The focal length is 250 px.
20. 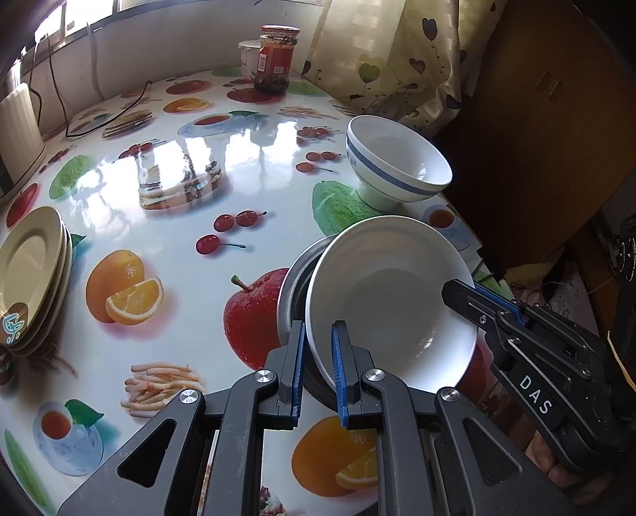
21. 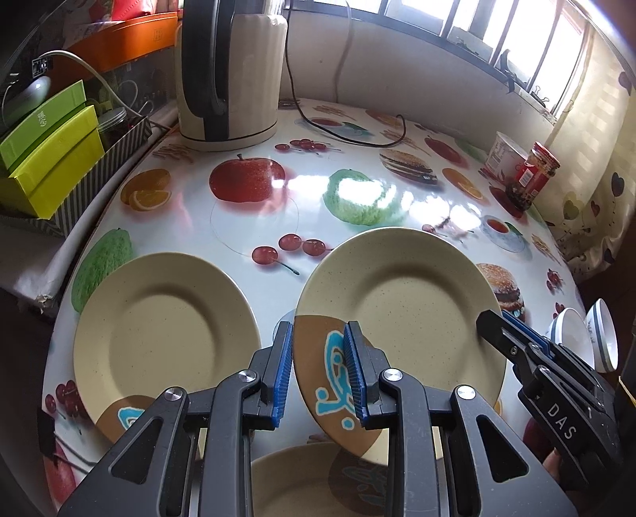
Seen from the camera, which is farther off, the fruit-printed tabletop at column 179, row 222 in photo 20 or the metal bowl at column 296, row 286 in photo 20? the fruit-printed tabletop
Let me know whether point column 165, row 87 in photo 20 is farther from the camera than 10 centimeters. yes
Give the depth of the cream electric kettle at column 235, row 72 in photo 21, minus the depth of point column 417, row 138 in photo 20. -4.3 centimeters
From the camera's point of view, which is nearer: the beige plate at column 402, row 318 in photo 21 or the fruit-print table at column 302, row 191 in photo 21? the beige plate
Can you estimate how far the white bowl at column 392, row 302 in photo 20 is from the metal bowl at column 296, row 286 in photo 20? 6.2 centimeters
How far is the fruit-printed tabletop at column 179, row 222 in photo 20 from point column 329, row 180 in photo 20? 16.0 centimeters
